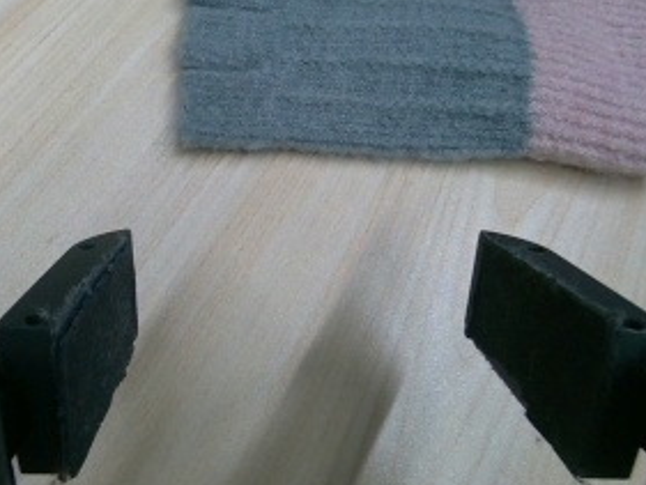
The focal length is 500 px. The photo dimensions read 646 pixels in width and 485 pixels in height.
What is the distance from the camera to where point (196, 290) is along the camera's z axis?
119 mm

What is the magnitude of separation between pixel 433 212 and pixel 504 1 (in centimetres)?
7.4

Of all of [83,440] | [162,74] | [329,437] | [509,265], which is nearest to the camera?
[83,440]

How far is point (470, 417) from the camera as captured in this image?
125 millimetres

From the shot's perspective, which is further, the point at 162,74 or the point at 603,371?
the point at 162,74

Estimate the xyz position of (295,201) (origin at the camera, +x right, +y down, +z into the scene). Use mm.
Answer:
(-8, -11, 134)

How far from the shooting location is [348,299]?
0.419ft

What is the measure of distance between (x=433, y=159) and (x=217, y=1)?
80 millimetres

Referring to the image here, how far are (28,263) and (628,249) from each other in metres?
0.164

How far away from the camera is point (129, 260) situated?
0.085 metres

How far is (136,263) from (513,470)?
10.2 cm

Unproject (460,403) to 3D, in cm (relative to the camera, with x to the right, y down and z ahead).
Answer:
(3.3, 3.9, 12.6)

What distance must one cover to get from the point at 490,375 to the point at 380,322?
3.0 cm

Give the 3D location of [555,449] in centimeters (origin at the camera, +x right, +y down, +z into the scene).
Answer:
(3.5, 3.1, 8.0)

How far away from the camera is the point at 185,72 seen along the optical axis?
13.4cm

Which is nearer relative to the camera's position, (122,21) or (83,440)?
(83,440)

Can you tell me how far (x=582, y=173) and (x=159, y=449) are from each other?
14.3 cm

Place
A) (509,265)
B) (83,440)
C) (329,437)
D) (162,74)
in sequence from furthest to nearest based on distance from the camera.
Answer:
(162,74)
(329,437)
(509,265)
(83,440)

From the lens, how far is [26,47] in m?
0.131

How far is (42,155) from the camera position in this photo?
121 mm

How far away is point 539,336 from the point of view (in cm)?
8.4

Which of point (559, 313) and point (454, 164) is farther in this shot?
point (454, 164)

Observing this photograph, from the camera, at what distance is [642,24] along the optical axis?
170 millimetres
